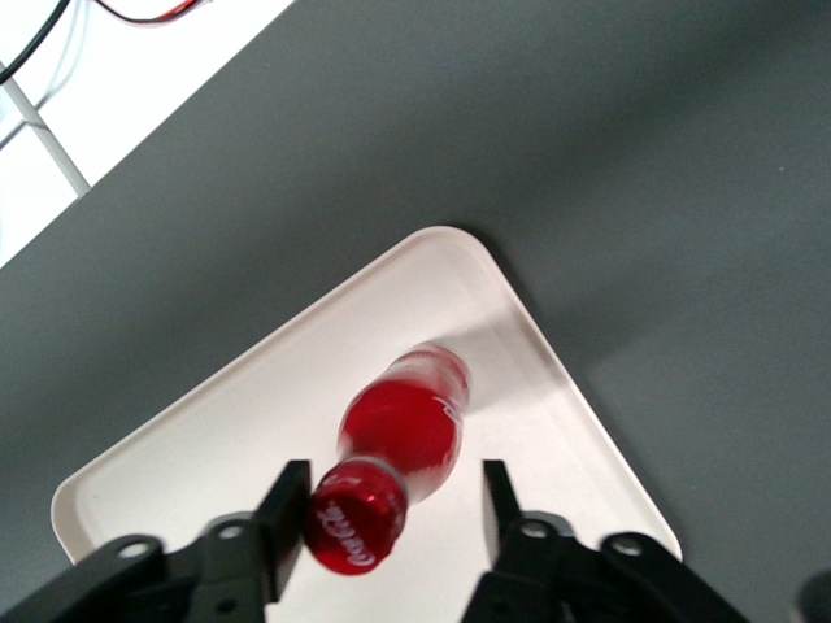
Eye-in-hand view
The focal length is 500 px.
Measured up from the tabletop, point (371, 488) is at 7 in.
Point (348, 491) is 7 in above the tabletop.
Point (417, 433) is 5 in above the tabletop.
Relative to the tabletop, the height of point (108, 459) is 0 in.
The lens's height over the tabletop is 12 in.
